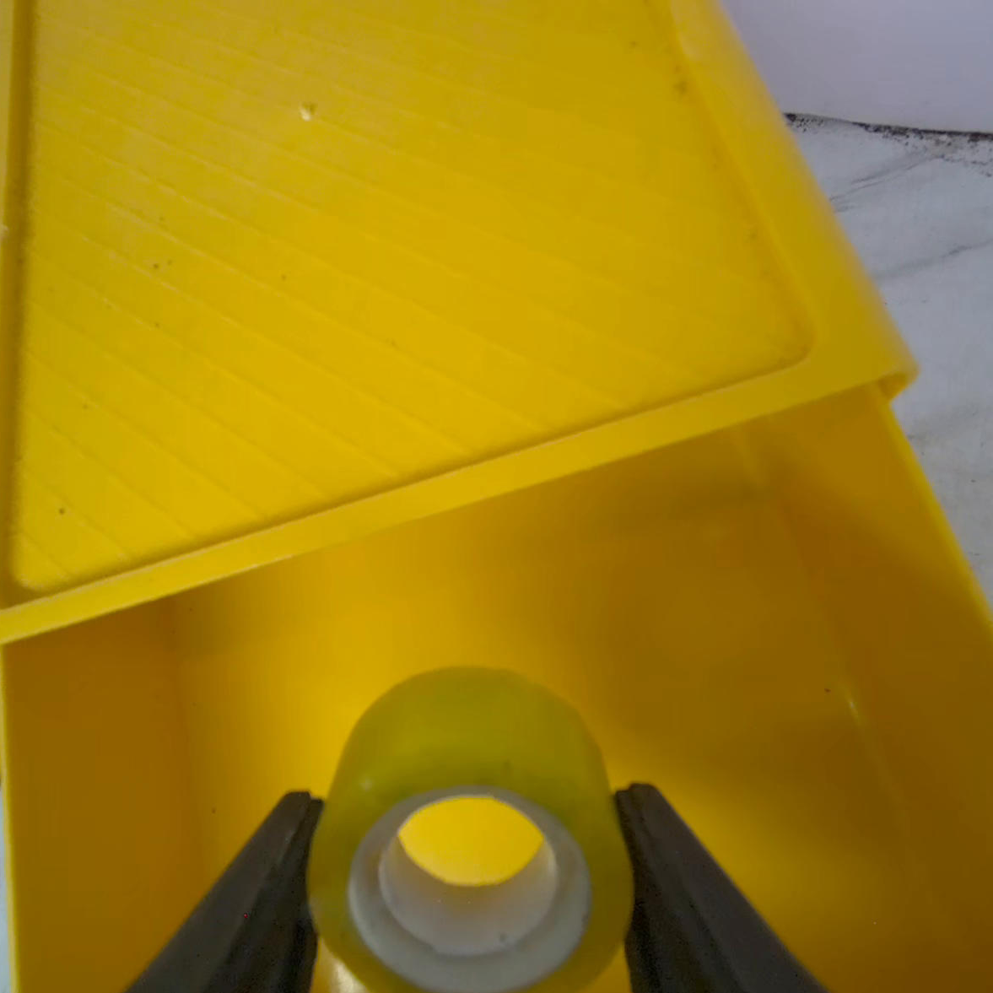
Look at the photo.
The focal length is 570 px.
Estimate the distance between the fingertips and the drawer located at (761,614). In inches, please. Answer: Looks like 3.8 in.
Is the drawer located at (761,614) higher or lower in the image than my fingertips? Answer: The drawer located at (761,614) is higher in the image.
